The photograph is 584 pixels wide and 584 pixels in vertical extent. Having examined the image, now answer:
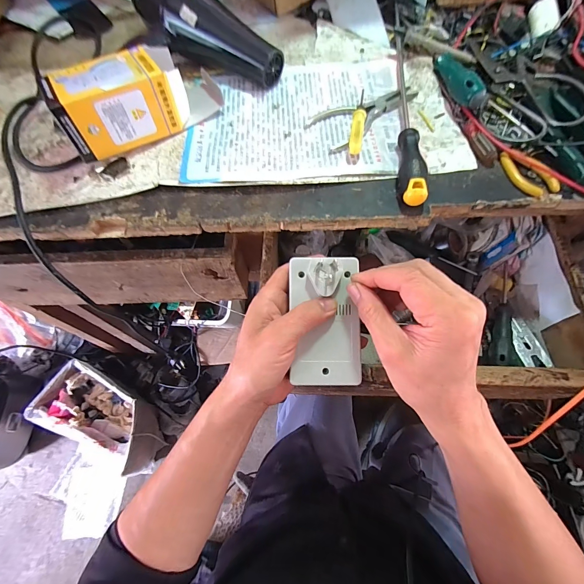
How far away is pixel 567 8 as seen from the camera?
1.321 feet

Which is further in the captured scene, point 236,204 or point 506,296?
point 506,296

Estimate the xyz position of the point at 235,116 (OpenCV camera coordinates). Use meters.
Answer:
(-0.073, -0.226, 0.399)

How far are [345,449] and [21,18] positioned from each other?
0.889 meters

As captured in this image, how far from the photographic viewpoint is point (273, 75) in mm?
411

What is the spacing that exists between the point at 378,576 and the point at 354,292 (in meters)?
0.263

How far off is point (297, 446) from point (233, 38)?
1.943ft

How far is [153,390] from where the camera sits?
3.210 ft

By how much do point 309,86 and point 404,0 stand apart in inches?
9.71

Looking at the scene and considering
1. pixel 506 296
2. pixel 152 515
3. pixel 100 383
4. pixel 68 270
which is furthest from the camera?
pixel 100 383

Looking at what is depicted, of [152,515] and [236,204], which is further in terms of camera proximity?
[236,204]

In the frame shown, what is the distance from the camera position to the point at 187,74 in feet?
1.474

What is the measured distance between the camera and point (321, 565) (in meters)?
0.306

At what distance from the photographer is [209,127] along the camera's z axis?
38.9 centimetres

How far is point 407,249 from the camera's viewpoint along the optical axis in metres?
0.474

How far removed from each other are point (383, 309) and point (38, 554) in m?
1.205

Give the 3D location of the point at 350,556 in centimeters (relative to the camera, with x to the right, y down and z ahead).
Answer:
(5.8, 26.5, 30.9)

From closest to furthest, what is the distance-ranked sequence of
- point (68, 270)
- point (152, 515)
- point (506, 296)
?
point (152, 515) → point (68, 270) → point (506, 296)

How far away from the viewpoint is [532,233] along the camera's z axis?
42.7 cm

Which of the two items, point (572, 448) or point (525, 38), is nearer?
point (525, 38)

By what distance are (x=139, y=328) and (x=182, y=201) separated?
667 millimetres

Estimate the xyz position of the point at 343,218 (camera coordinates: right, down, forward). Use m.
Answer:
(0.054, -0.078, 0.329)

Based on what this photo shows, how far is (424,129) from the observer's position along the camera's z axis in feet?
1.240
